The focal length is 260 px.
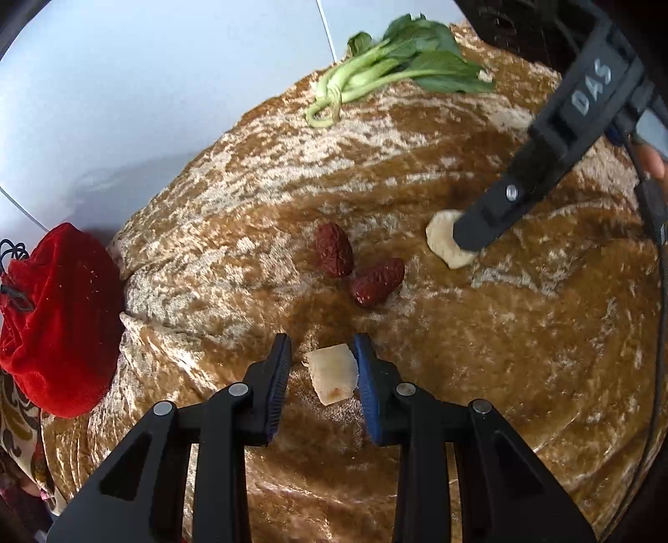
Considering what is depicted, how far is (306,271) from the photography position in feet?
0.463

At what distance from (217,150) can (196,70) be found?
93 mm

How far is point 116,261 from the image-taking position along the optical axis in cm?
18.5

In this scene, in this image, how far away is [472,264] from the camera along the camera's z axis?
122mm

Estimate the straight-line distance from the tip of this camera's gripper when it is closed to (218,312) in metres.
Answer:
0.061

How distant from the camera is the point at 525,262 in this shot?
4.40 inches

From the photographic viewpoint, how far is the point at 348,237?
144 mm

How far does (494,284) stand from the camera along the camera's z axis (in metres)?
0.113

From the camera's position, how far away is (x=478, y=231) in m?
0.098

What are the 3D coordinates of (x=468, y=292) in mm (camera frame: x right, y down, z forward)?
(75, 9, 116)

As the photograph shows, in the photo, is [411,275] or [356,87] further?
[356,87]

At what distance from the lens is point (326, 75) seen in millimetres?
202

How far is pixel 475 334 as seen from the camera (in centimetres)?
10.8

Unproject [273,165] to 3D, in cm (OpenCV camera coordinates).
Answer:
(-3.8, -8.5, 18.4)

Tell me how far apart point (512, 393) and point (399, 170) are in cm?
14.6

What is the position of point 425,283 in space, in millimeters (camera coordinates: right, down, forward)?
(53, 4, 125)

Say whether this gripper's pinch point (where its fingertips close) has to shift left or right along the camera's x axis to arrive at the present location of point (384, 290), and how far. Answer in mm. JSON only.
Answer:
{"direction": "right", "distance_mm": 31}

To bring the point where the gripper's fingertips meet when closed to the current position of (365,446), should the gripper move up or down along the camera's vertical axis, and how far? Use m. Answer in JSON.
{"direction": "down", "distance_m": 0.044}

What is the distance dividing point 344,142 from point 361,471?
0.209m

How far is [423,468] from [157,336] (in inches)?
5.74

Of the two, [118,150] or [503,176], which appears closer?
[503,176]

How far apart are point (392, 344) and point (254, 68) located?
289 mm

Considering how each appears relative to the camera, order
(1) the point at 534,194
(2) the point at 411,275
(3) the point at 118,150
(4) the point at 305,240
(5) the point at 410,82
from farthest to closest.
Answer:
(5) the point at 410,82 → (3) the point at 118,150 → (4) the point at 305,240 → (2) the point at 411,275 → (1) the point at 534,194

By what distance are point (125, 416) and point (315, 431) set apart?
13.9 centimetres

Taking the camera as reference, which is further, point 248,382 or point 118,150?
point 118,150

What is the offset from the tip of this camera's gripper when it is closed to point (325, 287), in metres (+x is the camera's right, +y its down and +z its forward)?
(0.002, -0.028, 0.004)

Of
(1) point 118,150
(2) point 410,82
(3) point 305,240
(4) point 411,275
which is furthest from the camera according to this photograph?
(2) point 410,82
